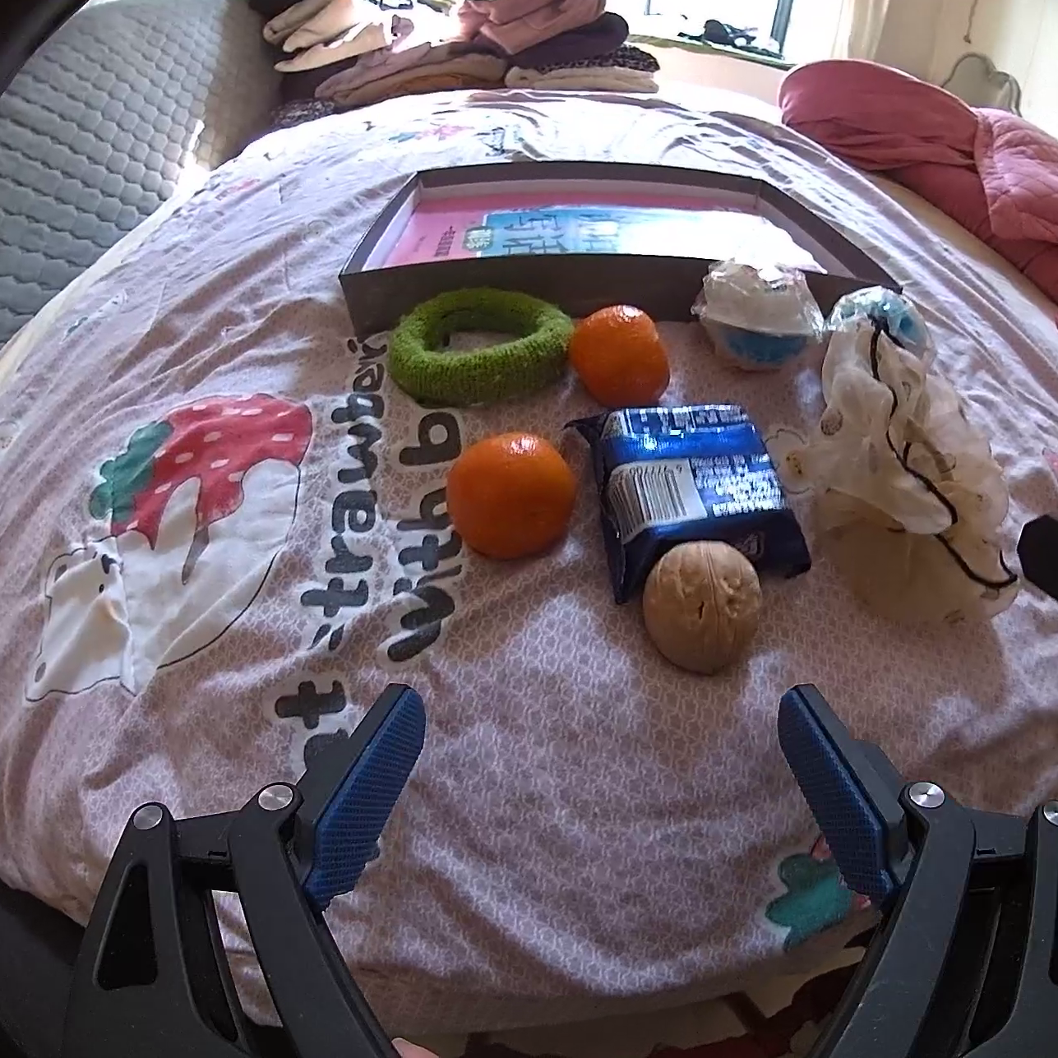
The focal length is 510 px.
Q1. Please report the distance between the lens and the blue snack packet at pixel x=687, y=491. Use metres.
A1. Approximately 0.145 m.

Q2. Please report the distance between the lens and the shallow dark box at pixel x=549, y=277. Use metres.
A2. Approximately 0.204 m.

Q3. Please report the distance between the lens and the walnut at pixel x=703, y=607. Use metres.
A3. Approximately 0.125 m.

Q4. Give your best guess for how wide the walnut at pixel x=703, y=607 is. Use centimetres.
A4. Looks like 3.2 cm.

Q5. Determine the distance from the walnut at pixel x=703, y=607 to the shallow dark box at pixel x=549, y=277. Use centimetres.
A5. That's roughly 16.7 cm.

